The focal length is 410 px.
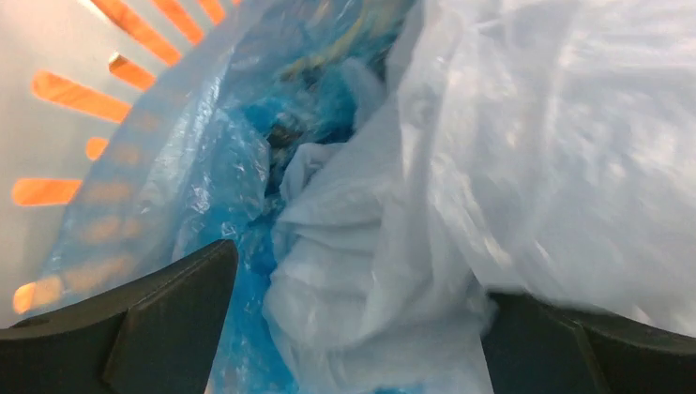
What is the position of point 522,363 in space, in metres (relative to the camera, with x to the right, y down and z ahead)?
(0.043, 0.041, 0.099)

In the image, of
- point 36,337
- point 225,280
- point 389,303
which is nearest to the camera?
point 36,337

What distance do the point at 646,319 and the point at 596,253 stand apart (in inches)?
0.70

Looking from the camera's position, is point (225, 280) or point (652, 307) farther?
point (225, 280)

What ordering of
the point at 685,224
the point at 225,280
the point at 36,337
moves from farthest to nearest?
1. the point at 225,280
2. the point at 685,224
3. the point at 36,337

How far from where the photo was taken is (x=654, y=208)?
8.5 centimetres

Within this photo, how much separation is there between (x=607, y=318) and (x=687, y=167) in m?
0.04

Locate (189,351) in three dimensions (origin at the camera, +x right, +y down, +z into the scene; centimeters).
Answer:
(-4.3, 4.2, 11.0)

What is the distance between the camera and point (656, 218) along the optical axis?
0.09m

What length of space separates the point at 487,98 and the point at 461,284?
4.9 centimetres

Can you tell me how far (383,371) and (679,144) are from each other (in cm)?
9.5

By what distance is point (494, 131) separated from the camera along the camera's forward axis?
0.10 metres

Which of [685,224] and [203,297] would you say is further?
[203,297]

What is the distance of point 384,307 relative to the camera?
11.0 centimetres

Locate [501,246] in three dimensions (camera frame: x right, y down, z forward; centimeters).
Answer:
(3.7, 1.2, 9.8)

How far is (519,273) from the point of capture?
3.78 inches

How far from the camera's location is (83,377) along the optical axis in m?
0.07

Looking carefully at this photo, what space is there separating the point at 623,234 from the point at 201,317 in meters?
0.11

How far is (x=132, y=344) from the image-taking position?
81mm

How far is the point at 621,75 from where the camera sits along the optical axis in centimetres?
9.5

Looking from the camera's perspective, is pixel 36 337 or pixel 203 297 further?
pixel 203 297

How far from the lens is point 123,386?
0.255 ft

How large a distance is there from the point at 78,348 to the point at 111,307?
1.8 centimetres
